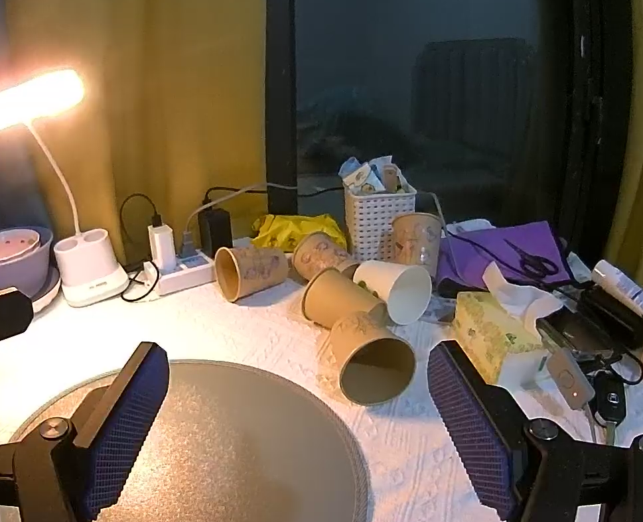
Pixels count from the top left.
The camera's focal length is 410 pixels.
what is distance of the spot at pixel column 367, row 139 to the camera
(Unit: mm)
825 mm
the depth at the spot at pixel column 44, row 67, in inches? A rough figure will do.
16 in
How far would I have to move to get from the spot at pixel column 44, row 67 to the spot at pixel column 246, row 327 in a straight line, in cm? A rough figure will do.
44 cm
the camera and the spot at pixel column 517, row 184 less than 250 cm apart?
Yes
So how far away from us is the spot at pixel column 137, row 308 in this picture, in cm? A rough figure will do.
51 cm
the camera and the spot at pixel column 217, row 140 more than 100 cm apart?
No
